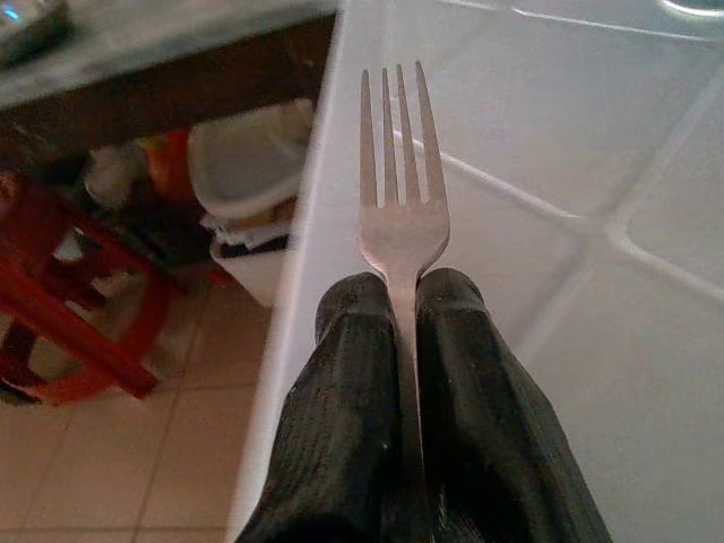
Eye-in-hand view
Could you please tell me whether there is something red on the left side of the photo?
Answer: Yes, there is a red stool-like object on the left side.
Not the pixel distance, the real one: how far is point [281, 156] from the four-tined steel fork located at [404, 230]? [inches] No need to be exact.
Answer: approximately 34 inches
What is the distance between the camera and the four-tined steel fork located at [404, 230]? [inches] No need to be exact.
Answer: approximately 4 inches
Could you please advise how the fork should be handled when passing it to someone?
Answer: Please keep a steady grip on the fork and turn it so that its handle, rather than its pointed end, faces the person.
Tell which is farther away: point [612, 307] or point [194, 334].
Answer: point [194, 334]
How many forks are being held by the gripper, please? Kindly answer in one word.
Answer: One
